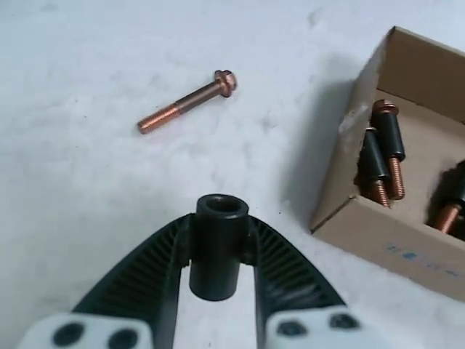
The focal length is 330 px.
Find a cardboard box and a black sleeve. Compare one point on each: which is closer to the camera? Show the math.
Cardboard box: at (392, 233), depth ~ 16.1 cm
Black sleeve: at (216, 251), depth ~ 12.0 cm
Compare the depths: 12.0 < 16.1
Closer: black sleeve
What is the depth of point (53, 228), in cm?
18.0
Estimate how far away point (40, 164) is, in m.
0.198
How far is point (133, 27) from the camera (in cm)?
26.6
